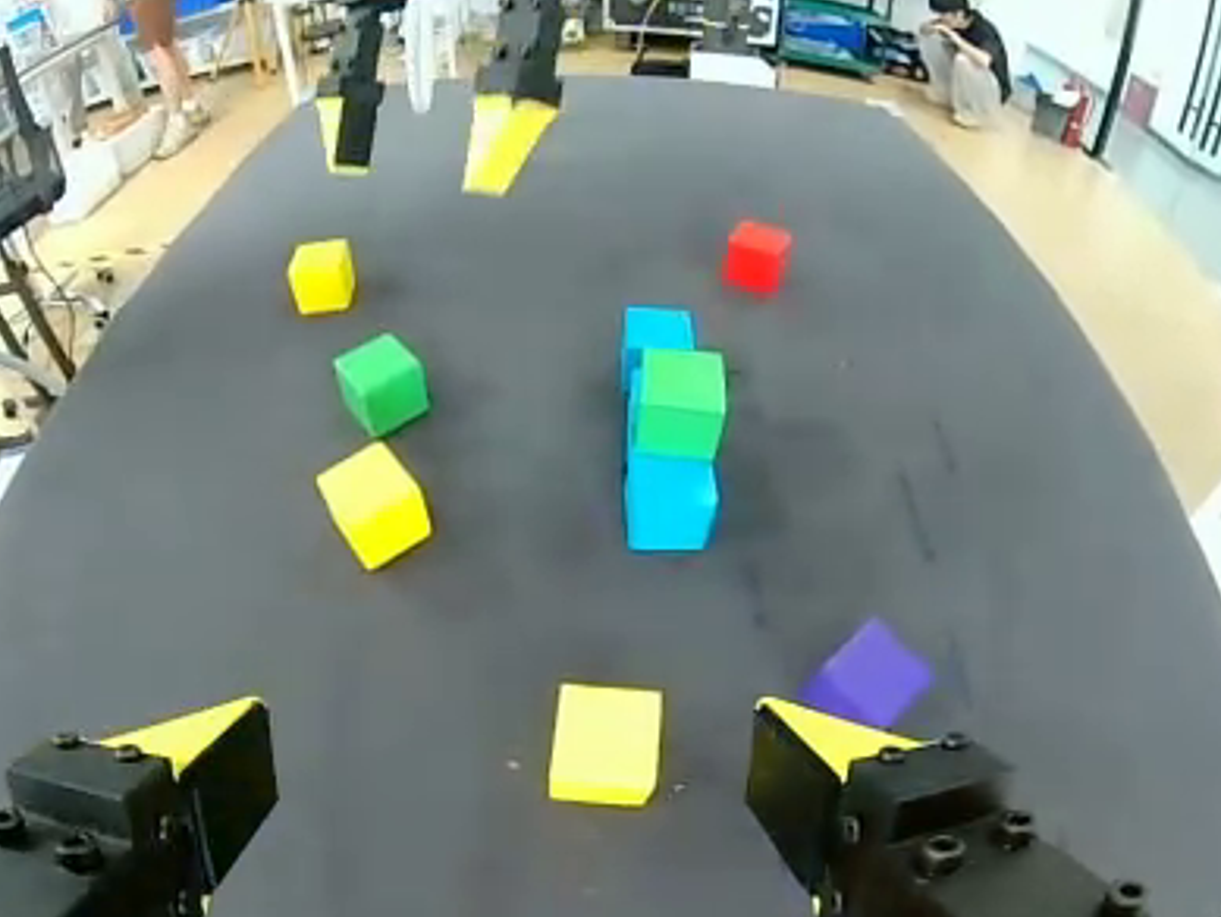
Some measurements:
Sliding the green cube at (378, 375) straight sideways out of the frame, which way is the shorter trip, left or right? left
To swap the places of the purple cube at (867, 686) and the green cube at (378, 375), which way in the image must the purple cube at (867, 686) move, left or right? left
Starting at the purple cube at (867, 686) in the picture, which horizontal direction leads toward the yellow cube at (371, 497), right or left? left
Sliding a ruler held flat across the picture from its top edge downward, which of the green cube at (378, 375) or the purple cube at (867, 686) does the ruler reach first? the green cube
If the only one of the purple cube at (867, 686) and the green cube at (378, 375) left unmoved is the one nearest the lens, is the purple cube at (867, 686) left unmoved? yes
